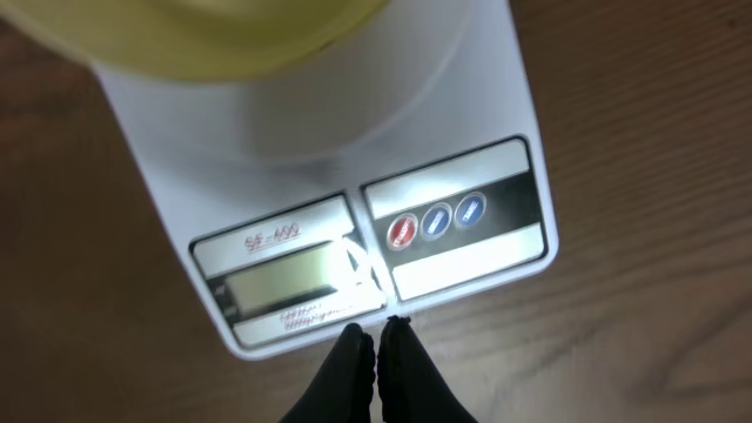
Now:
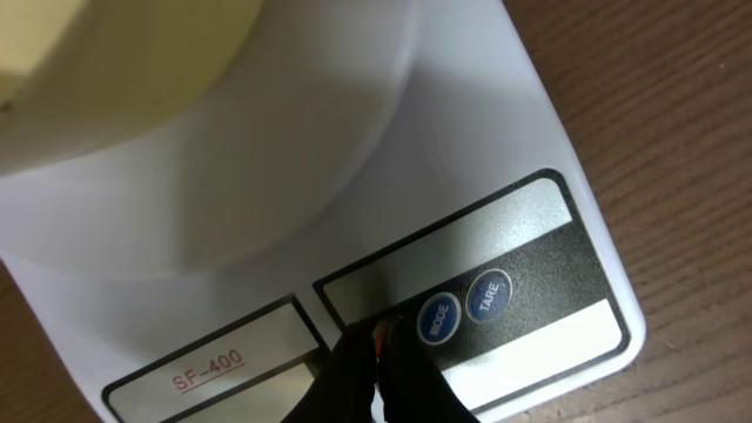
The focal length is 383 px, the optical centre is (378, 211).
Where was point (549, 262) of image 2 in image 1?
[510, 193]
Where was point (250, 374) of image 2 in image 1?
[302, 242]
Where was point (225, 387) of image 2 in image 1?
[282, 249]
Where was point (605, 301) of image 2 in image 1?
[538, 223]
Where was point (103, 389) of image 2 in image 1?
[191, 240]
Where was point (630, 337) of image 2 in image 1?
[548, 250]
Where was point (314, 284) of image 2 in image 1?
[360, 185]
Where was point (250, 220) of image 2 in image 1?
[329, 133]
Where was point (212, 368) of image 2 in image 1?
[276, 234]
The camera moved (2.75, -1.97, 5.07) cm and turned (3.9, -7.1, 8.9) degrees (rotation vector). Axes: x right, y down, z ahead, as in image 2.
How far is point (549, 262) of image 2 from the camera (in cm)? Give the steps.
In image 1: (510, 193)
Lens distortion: small
Without the rotation = (510, 193) rotated by (-3.9, 7.1, -8.9) degrees = (562, 194)
Shift in y = 194 - 262 = -68 px
Pixels from centre = 194 - 211 = -17 px
Depth = (focal length * move down - pixels from centre * move ahead) / shift = (383 * (-1.97) - (-17) * 5.07) / (-68) = (-754.51 - (-86.19)) / (-68) = -668.32 / (-68) = 9.8 cm
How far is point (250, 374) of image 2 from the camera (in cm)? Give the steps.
In image 1: (302, 242)
Lens distortion: small
Without the rotation = (302, 242) rotated by (-3.9, 7.1, -8.9) degrees = (357, 275)
Shift in x = 357 - 250 = 107 px
Pixels from centre = 357 - 378 = -21 px
Depth = (focal length * move right - pixels from centre * move ahead) / shift = (383 * 2.75 - (-21) * 5.07) / 107 = (1053.25 - (-106.47)) / 107 = 1159.72 / 107 = 10.8 cm
